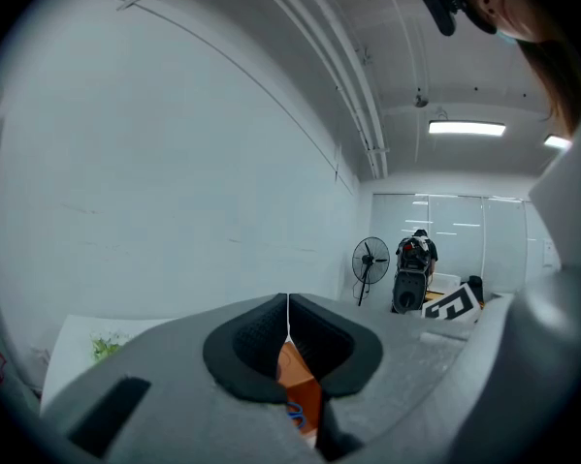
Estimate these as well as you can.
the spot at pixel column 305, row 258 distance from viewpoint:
1.4 meters.
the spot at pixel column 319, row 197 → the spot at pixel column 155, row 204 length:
1.4 meters.
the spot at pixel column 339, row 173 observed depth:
1.9 meters.
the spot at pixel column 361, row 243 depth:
2.3 meters.
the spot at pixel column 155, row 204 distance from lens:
0.5 meters.
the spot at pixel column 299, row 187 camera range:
1.2 meters.
